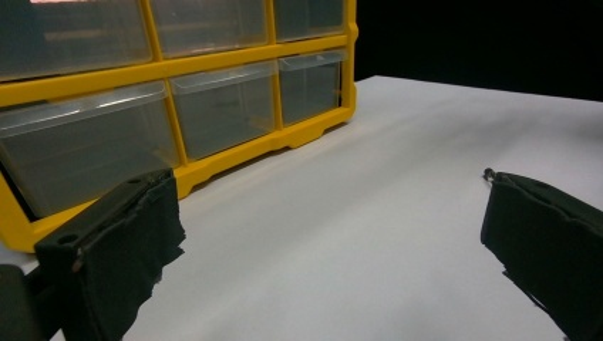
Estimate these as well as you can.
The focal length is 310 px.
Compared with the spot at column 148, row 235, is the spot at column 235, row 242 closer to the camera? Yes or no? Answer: No
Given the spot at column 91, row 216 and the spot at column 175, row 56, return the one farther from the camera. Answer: The spot at column 175, row 56
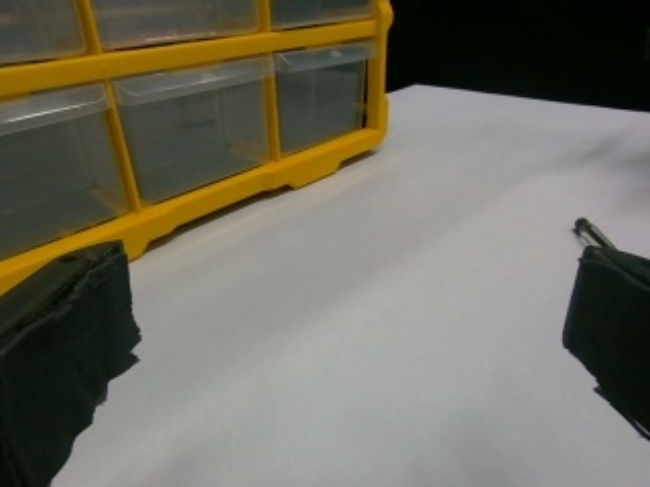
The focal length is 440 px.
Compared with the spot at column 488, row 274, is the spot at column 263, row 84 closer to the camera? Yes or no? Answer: No
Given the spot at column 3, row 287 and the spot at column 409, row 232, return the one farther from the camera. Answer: The spot at column 409, row 232
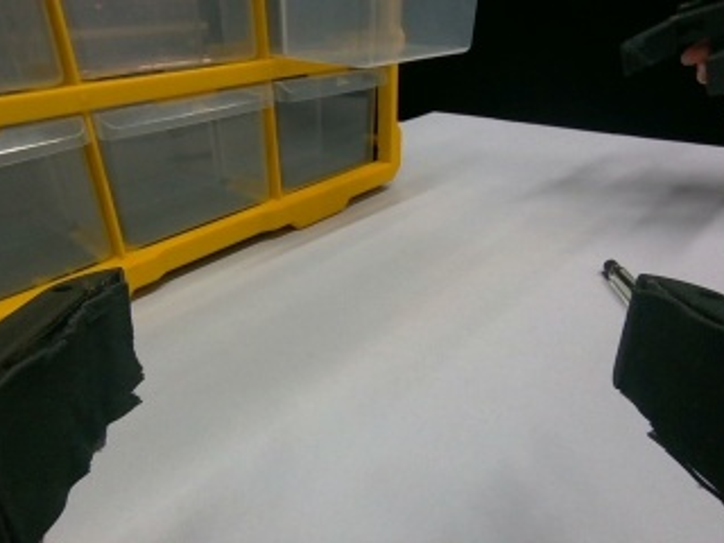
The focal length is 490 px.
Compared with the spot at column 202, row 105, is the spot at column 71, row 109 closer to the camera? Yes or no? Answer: Yes
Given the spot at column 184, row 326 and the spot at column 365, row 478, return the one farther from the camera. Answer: The spot at column 184, row 326
